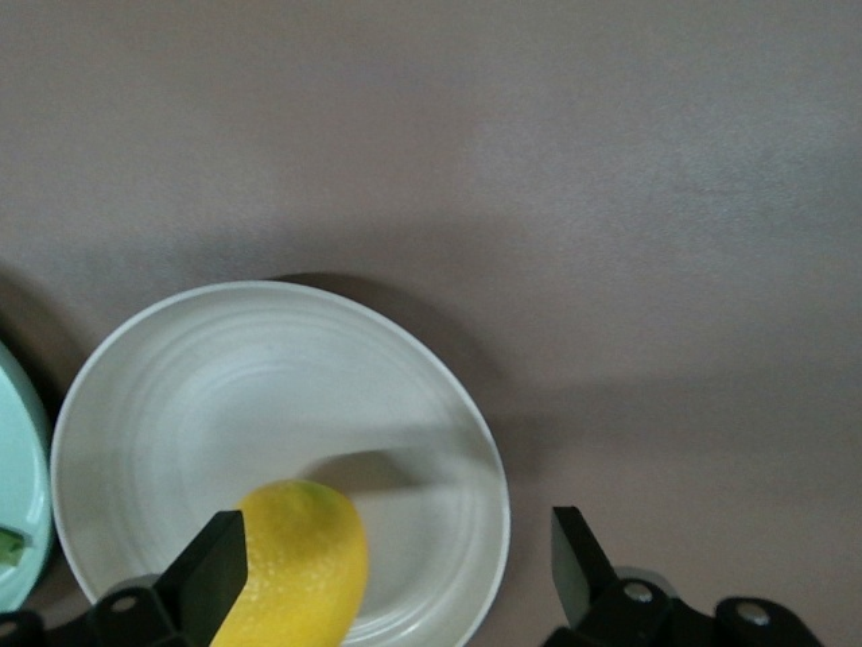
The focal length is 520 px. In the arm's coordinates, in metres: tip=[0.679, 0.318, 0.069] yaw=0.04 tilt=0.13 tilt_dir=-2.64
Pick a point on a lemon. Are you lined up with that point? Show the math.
Lemon: pixel (306, 549)
Going straight down, the gripper lands at: (423, 441)
Error right in the image ≈ -0.037 m
Error up in the image ≈ -0.023 m
Image right, in the arm's axes = (cos(yaw), sin(yaw)) = (cos(0.04), sin(0.04)) = (0.999, 0.040)
Image up, in the arm's axes = (-sin(yaw), cos(yaw)) = (-0.040, 0.999)
Move = error right × image right + error up × image up = -0.037 × (0.999, 0.040) + (-0.023) × (-0.040, 0.999) = (-0.036, -0.024) m
New position = tip + move = (0.679, 0.318) + (-0.036, -0.024) = (0.643, 0.294) m
Length of the move = √((-0.036)² + (-0.024)²) = 0.043 m
Lined up (within 0.02 m)? 0.043 ≥ 0.02, so no
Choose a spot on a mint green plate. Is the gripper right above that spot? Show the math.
Mint green plate: pixel (24, 492)
Going straight down, the gripper lands at: (423, 441)
Error right in the image ≈ -0.188 m
Error up in the image ≈ -0.029 m
Image right, in the arm's axes = (cos(yaw), sin(yaw)) = (cos(0.04), sin(0.04)) = (0.999, 0.040)
Image up, in the arm's axes = (-sin(yaw), cos(yaw)) = (-0.040, 0.999)
Move = error right × image right + error up × image up = -0.188 × (0.999, 0.040) + (-0.029) × (-0.040, 0.999) = (-0.187, -0.036) m
New position = tip + move = (0.679, 0.318) + (-0.187, -0.036) = (0.492, 0.282) m
Length of the move = √((-0.187)² + (-0.036)²) = 0.190 m
Lined up (within 0.02 m)? 0.190 ≥ 0.02, so no
